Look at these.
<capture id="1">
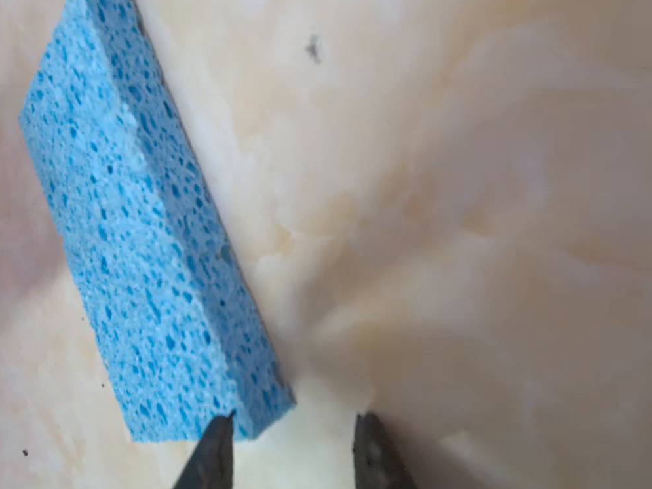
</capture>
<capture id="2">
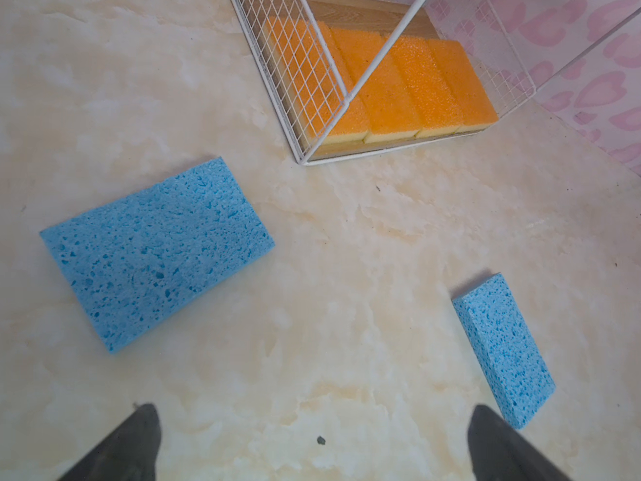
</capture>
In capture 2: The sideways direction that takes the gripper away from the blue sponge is right.
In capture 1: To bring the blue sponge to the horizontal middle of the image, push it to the right.
